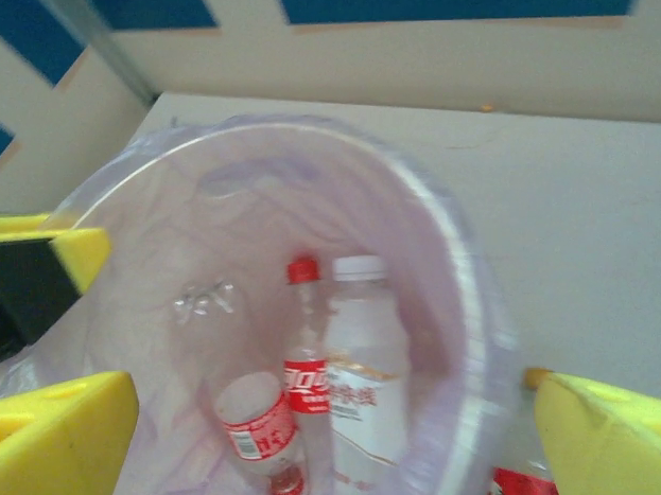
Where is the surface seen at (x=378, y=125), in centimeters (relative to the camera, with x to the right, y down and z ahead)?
(7.2, -18.4, 62.6)

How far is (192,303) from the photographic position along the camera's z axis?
0.345 m

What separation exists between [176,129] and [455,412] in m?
0.235

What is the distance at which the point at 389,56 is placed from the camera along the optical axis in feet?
1.909

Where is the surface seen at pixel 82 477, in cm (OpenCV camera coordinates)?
(-4.6, 4.2, 7.6)

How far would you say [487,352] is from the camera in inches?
6.28

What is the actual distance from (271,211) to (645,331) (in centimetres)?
37.8

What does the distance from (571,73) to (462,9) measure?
0.157m

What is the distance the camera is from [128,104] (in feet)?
2.753

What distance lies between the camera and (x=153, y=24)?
695mm

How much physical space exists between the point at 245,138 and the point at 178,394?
224 millimetres

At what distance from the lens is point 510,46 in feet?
1.646

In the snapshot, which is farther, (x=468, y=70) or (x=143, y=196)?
(x=468, y=70)

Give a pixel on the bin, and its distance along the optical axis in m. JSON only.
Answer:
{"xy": [465, 266], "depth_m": 0.177}

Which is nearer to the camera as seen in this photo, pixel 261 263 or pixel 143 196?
pixel 143 196

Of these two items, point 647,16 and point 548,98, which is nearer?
point 647,16

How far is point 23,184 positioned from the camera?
27.35 inches

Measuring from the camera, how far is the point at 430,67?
1.877 feet
